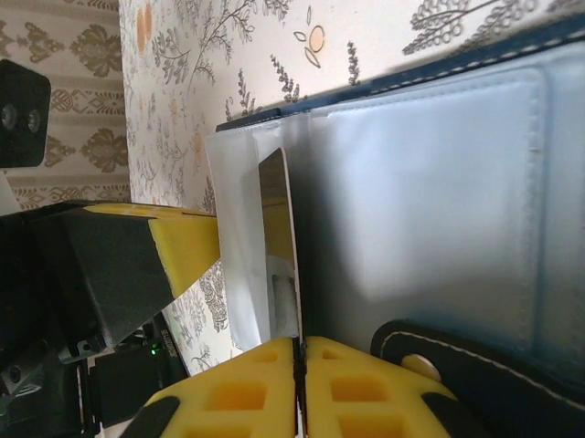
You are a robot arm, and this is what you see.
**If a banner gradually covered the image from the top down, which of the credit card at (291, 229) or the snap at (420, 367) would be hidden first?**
the credit card

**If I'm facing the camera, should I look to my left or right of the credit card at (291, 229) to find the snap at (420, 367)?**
left

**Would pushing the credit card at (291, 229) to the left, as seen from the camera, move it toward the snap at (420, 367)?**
no

